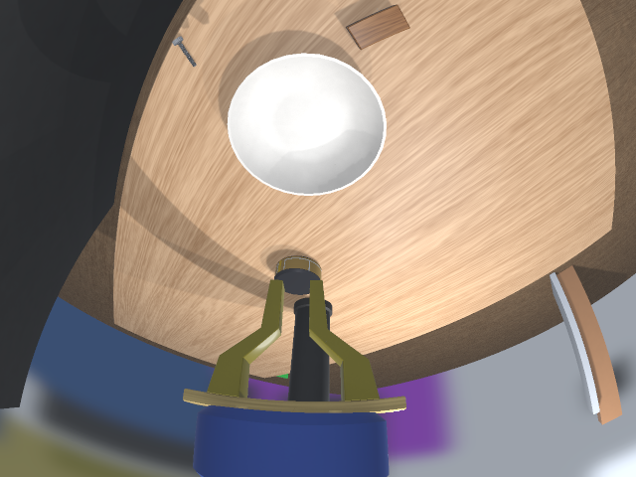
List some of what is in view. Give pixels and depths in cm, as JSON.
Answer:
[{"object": "can", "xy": [297, 273], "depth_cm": 43.2}, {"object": "block", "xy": [378, 26], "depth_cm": 17.2}, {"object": "bolt", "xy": [184, 50], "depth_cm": 19.7}, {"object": "bowl", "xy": [306, 124], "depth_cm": 27.2}]

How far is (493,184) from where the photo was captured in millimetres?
317

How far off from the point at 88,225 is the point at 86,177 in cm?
36.2

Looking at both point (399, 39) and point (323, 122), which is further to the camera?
point (323, 122)

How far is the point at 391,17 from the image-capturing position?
0.539 feet

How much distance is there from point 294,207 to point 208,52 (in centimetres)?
23.7

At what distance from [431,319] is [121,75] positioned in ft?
3.897

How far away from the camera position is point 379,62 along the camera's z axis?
0.217 m

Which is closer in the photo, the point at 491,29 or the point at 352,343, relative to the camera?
the point at 491,29

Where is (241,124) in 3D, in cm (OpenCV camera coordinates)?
(-8.2, -12.3, 25.4)

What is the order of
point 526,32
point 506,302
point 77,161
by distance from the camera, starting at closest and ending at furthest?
point 526,32 → point 77,161 → point 506,302

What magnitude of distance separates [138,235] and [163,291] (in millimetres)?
228

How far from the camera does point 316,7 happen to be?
0.177 metres

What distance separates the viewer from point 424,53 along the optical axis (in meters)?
0.203

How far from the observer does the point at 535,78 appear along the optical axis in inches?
7.52

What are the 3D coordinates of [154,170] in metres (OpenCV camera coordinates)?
(-0.240, -0.100, 0.320)

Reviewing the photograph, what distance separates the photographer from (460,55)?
19.7 centimetres

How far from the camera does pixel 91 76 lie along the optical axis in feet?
1.273
